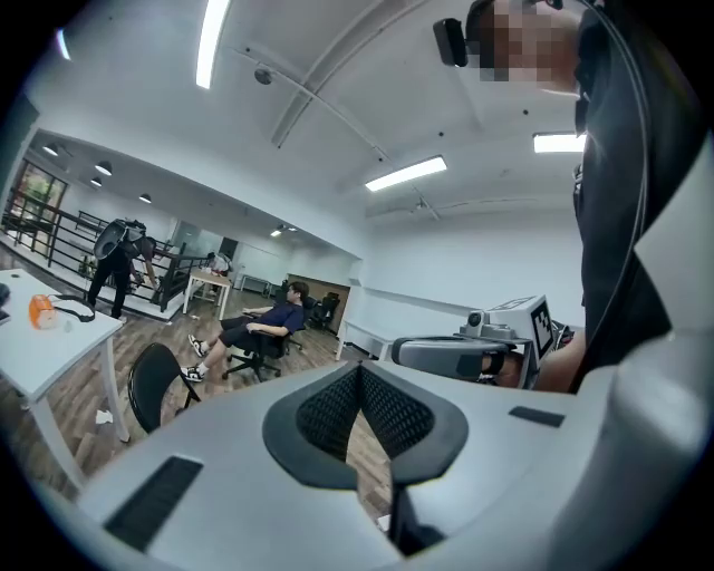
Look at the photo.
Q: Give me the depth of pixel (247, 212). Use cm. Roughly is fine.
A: About 504 cm.
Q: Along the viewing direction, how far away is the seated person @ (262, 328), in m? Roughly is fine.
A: About 1.43 m.
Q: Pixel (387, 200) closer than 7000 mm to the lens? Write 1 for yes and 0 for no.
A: 1
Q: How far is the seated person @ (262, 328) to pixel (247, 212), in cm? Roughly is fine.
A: About 541 cm.
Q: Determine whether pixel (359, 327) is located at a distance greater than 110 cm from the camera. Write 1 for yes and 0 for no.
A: 1
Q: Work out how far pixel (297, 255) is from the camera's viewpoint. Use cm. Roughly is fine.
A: About 630 cm.
